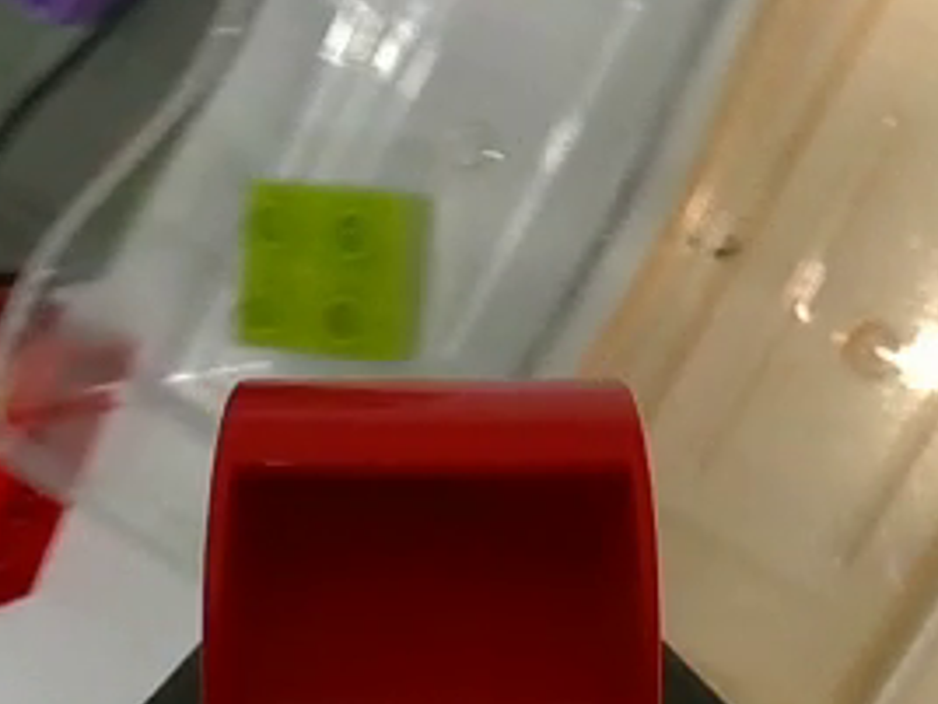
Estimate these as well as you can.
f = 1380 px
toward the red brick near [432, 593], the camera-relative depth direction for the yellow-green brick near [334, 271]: closer
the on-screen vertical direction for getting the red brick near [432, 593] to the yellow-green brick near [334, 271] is up
